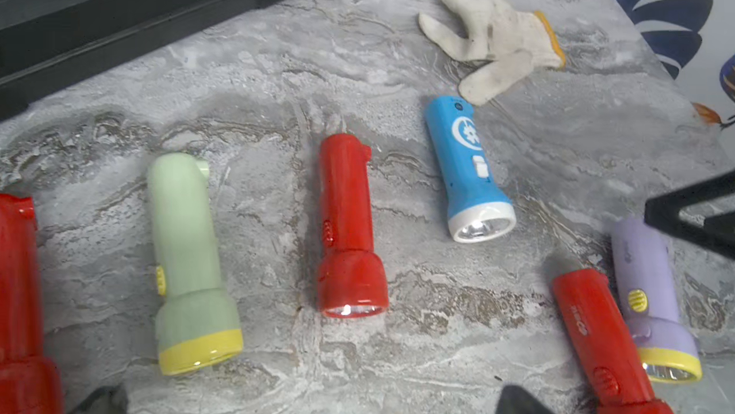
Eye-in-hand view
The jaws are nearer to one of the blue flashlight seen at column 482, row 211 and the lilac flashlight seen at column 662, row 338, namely the blue flashlight.
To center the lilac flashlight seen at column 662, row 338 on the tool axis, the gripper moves 0.258 m right and 0.129 m down.
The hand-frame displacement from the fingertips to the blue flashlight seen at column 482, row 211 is 0.124 m right, 0.050 m down and 0.180 m forward.
